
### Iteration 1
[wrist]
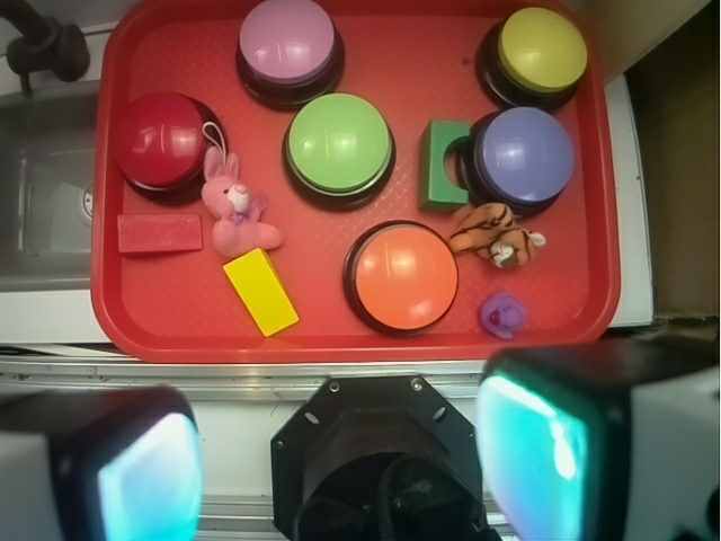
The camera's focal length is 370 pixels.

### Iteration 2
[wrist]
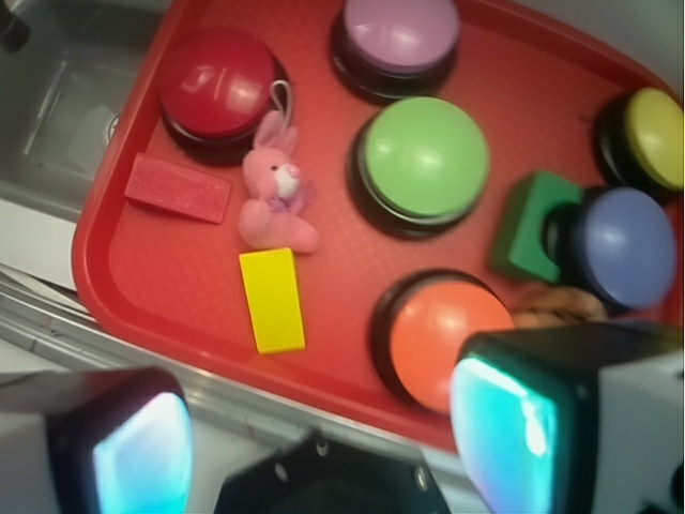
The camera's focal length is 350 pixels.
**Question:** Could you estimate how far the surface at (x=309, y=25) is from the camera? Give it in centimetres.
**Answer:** 24.0 centimeters

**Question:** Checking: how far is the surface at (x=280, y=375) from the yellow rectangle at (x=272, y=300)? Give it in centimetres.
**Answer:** 4.5 centimeters

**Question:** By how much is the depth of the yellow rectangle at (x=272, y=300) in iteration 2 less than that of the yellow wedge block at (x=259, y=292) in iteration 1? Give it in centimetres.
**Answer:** 6.5 centimeters

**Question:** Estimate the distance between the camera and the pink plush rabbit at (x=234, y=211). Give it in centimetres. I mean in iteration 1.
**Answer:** 25.2 centimeters

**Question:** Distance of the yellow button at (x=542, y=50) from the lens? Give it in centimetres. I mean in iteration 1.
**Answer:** 27.0 centimeters

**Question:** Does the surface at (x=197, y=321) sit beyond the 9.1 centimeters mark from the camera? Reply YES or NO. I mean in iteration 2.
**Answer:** YES

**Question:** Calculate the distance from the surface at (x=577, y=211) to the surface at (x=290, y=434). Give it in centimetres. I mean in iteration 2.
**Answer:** 21.6 centimeters

